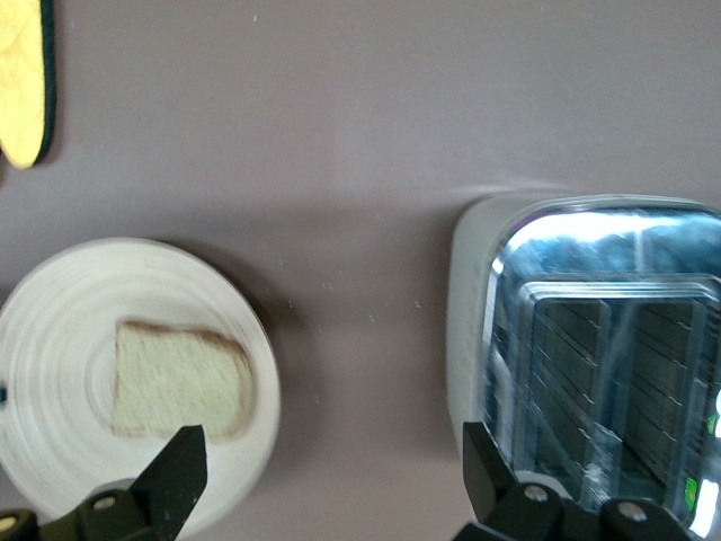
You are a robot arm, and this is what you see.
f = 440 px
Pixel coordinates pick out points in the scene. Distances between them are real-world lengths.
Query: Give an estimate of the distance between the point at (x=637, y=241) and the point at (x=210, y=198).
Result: around 36.2cm
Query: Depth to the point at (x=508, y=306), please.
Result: around 25.2cm
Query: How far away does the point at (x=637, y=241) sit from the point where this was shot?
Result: around 23.8cm
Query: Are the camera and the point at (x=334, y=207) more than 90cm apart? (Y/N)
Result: N
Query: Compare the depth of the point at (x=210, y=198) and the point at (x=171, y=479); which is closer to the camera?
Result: the point at (x=171, y=479)
